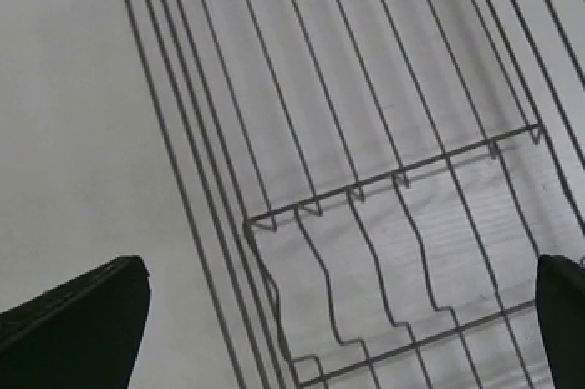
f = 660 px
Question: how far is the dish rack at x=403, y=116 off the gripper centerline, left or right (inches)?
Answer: 1.4 to the right

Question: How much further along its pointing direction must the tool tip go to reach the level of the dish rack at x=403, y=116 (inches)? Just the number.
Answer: 10.0

